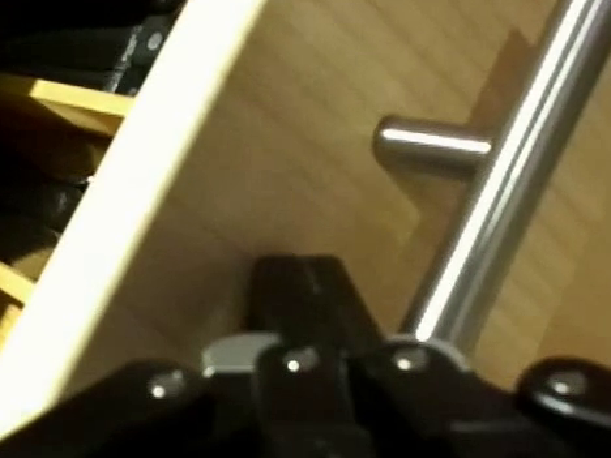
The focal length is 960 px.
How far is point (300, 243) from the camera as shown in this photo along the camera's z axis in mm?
181

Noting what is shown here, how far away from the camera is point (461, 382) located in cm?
12.8

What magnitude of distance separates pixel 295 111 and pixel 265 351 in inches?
2.25

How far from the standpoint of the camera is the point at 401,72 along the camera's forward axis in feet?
0.623

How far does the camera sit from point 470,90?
0.202 metres

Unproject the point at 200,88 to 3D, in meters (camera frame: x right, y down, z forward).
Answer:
(-0.018, -0.024, 0.165)

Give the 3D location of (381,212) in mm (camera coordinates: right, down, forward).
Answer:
(14, -3, 192)

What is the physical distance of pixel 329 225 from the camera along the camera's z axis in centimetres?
18.4

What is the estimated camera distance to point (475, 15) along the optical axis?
0.654ft

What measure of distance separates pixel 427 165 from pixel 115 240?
0.201 feet

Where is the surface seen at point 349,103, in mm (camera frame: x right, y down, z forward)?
(8, -23, 183)

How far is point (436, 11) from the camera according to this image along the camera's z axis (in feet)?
0.633

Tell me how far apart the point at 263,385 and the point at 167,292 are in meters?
0.046

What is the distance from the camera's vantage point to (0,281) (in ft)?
0.889

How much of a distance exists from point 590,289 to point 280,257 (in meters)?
0.510

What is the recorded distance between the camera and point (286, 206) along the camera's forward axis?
0.178 meters

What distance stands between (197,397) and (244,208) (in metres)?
0.058
